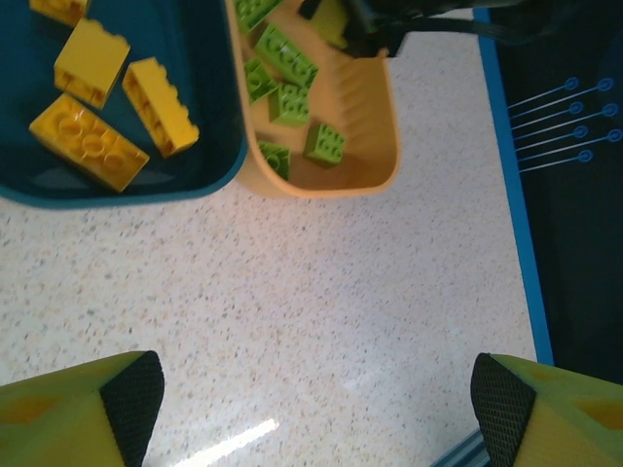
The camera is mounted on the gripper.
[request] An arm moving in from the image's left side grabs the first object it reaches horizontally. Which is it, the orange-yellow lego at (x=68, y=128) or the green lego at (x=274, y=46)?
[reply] the orange-yellow lego
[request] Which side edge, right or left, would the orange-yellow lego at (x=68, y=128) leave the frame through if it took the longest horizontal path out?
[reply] right
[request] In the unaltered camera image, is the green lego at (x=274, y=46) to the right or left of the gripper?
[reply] left
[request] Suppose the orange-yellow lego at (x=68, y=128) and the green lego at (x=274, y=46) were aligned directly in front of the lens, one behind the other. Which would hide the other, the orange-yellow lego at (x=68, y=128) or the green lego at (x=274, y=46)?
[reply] the orange-yellow lego
